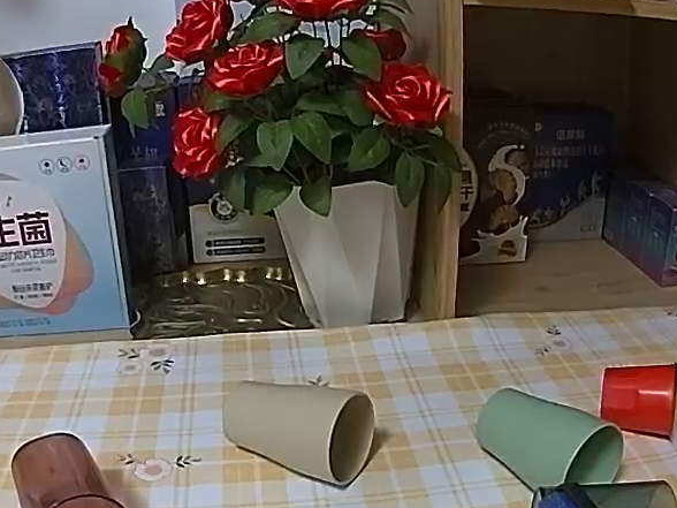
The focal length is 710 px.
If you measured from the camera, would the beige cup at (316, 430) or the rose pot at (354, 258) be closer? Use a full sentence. Weighing the beige cup at (316, 430) against the rose pot at (354, 258) for camera distance, the nearer is the beige cup.
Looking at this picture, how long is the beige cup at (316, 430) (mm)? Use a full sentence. At its longest, the beige cup at (316, 430) measures roughly 119 millimetres.
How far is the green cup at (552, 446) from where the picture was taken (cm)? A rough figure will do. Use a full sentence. Along the camera's viewing axis, the green cup at (552, 446) is 45 centimetres out.
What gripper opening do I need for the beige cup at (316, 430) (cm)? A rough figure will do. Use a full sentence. The beige cup at (316, 430) measures 6 centimetres across.
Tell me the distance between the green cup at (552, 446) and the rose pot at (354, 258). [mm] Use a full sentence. The Euclidean distance from the green cup at (552, 446) to the rose pot at (354, 258) measures 332 millimetres.
